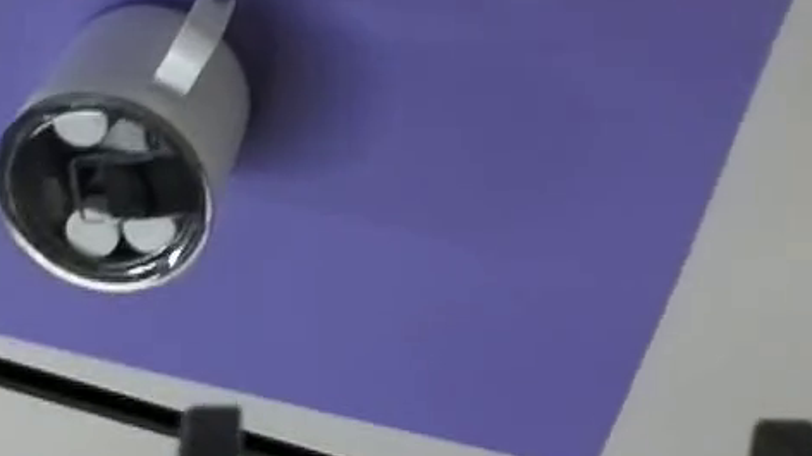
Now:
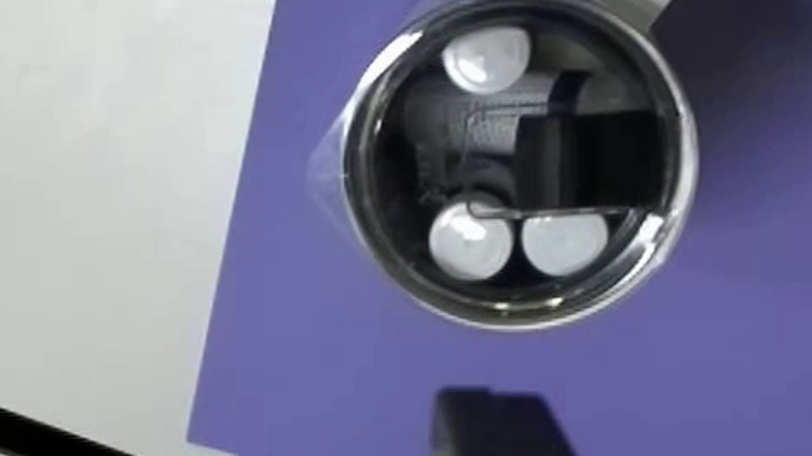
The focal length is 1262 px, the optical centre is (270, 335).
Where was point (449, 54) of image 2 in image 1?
[57, 124]
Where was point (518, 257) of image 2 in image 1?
[123, 242]
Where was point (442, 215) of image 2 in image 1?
[71, 219]
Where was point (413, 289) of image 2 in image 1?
[58, 265]
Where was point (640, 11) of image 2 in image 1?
[171, 92]
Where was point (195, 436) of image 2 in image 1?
out of view
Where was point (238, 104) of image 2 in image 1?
out of view
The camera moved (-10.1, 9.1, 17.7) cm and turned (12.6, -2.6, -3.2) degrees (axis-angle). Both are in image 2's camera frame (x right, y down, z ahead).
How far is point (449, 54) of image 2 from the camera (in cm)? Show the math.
In image 1: (57, 124)
Lens distortion: small
With the camera's turn undone = (57, 124) rotated by (-12.6, 2.6, 3.2) degrees = (122, 394)
Parallax in y = 394 - 54 = 340 px
Pixels from centre = 394 - 335 = 59 px
Depth = (focal length · move down - pixels from centre · move ahead) / parallax = (1262 · 9.1 - 59 · 17.7) / 340 = (11484.2 - 1044.3) / 340 = 10439.9 / 340 = 30.7 cm
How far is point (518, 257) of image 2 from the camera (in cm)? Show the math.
In image 1: (123, 242)
Lens distortion: small
With the camera's turn undone = (123, 242) rotated by (-12.6, 2.6, 3.2) degrees = (178, 514)
Parallax in x = 178 - 518 = -340 px
Pixels from centre = 178 - 270 = -92 px
Depth = (focal length · move right - pixels from centre · move ahead) / parallax = (1262 · (-10.1) - (-92) · 17.7) / (-340) = (-12746.2 - (-1628.4)) / (-340) = -11117.8 / (-340) = 32.7 cm
